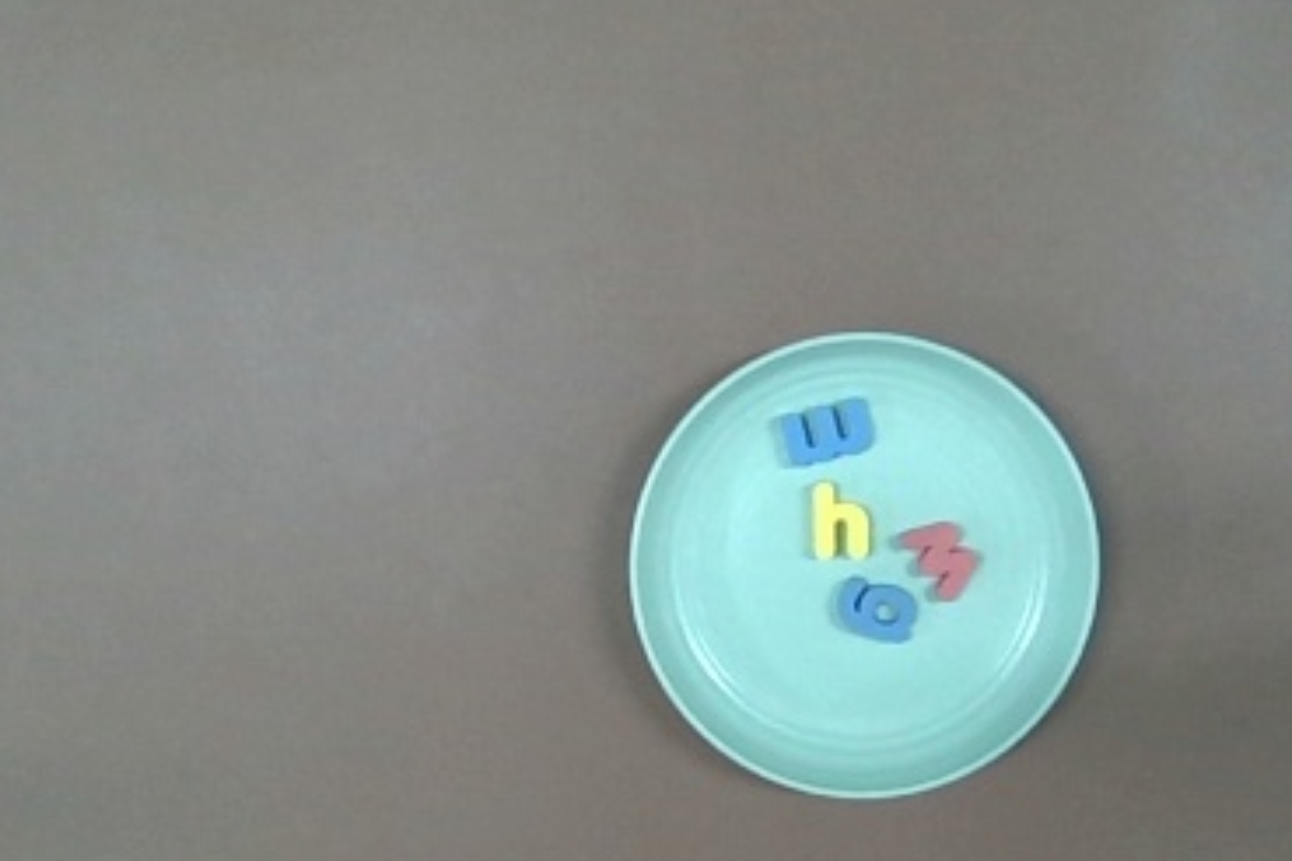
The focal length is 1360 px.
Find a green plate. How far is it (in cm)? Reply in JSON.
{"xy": [873, 673], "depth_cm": 60.3}
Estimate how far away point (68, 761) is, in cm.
62.3
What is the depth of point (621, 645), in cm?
61.1
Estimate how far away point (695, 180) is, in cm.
59.3
